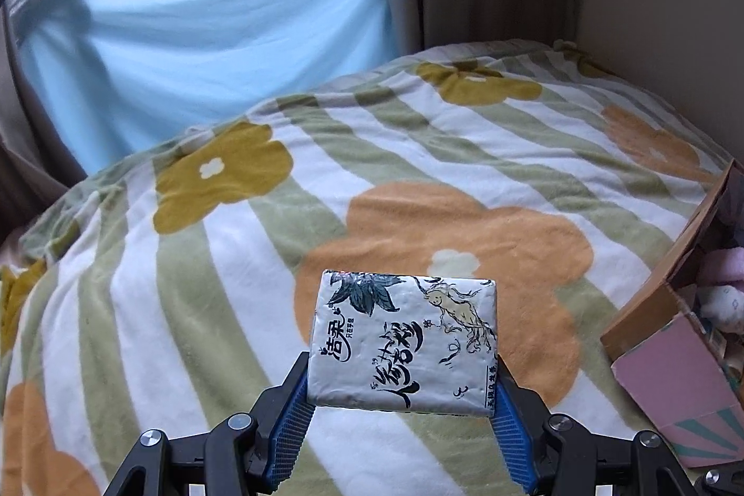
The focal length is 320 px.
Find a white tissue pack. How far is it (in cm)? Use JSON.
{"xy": [405, 338], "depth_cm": 10.2}
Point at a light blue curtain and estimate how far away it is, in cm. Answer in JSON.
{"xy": [201, 45], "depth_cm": 58.1}
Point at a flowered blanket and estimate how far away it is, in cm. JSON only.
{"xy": [201, 292], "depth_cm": 27.7}
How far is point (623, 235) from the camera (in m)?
0.298
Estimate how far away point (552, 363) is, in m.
0.238
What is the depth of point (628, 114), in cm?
50.8
